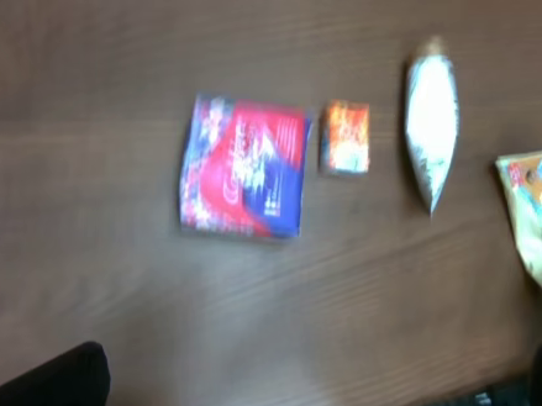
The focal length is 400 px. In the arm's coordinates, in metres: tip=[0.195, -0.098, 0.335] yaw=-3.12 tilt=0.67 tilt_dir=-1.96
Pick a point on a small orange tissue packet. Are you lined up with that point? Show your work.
Small orange tissue packet: pixel (347, 122)
Where the gripper would land, going straight down: (210, 299)
Offset right in the image ≈ 0.143 m
Offset up in the image ≈ 0.203 m
Image right, in the arm's axes = (cos(yaw), sin(yaw)) = (cos(-3.12), sin(-3.12)) = (-1.000, -0.022)
Image up, in the arm's axes = (-sin(yaw), cos(yaw)) = (0.022, -1.000)
Move = offset right * image right + offset up * image up = 0.143 * (-1.000, -0.022) + 0.203 * (0.022, -1.000) = (-0.139, -0.206) m
Goal = tip + move = (0.195, -0.098) + (-0.139, -0.206) = (0.056, -0.304) m
Distance to move = sqrt((-0.139)^2 + (-0.206)^2) = 0.249 m
Lined up (within 0.02 m)? 0.249 >= 0.02, so no
